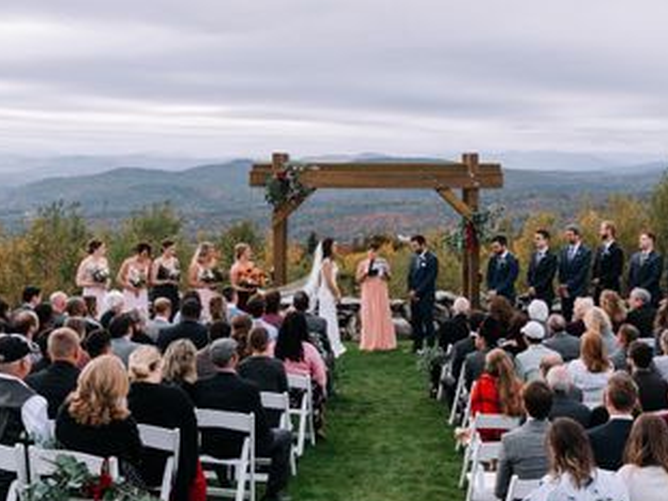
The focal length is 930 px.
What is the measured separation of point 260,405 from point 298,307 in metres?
3.50

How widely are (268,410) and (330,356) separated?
4.23 m

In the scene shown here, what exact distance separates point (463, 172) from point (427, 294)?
2.61m

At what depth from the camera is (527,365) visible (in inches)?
342

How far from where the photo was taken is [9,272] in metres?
19.1

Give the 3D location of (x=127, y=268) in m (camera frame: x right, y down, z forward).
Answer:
(-3.00, 0.25, 13.67)

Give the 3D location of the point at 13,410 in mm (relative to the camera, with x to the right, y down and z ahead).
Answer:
(-2049, 1016, 6123)

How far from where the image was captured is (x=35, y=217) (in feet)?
65.8

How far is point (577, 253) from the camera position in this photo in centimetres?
1494

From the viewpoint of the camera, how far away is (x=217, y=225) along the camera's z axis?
2367cm

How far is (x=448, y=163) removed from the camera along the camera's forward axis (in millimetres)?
16258

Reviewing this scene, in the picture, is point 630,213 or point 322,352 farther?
point 630,213

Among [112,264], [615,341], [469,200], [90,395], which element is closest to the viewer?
[90,395]

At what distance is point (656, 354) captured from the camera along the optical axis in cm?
982

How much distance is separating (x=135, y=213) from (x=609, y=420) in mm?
16599

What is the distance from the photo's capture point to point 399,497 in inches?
322

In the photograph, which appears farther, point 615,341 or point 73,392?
point 615,341

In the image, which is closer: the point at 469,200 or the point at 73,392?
the point at 73,392

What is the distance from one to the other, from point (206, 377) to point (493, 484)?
267cm

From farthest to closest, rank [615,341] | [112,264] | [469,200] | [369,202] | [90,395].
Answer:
[369,202] → [112,264] → [469,200] → [615,341] → [90,395]

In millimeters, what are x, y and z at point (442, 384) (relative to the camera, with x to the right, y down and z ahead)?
(1350, 1654, 11622)

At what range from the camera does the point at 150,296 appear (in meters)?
13.7

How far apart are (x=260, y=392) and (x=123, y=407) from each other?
2071mm
